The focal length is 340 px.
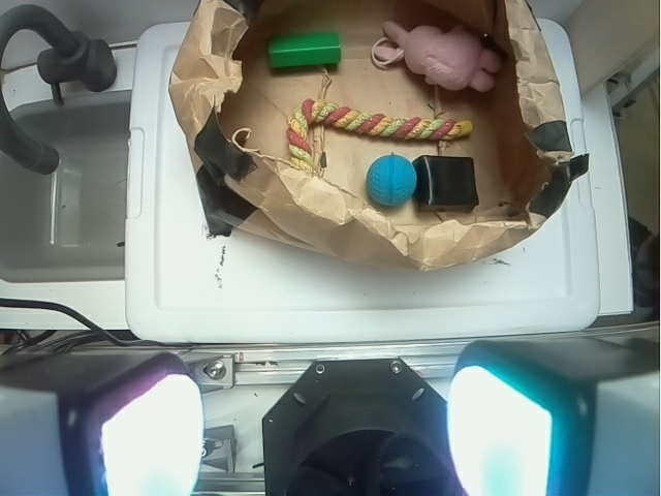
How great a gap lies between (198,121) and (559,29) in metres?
0.34

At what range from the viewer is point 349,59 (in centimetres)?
30.9

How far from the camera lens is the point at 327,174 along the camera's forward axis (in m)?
0.30

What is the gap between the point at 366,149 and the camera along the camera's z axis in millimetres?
301

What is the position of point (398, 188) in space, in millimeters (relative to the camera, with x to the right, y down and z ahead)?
(65, -50, 265)

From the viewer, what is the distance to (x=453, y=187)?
27.0 centimetres

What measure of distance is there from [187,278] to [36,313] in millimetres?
149

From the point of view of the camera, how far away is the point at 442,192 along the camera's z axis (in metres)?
0.27

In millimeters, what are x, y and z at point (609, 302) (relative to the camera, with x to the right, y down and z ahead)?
(262, 44, 281)

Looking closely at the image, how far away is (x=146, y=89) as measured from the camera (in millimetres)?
297

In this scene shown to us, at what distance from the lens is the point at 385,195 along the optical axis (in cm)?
26.8

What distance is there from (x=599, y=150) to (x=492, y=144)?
101 millimetres

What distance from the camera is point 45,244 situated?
298 millimetres

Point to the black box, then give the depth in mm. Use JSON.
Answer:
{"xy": [446, 181], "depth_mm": 269}

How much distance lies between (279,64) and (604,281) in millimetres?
347
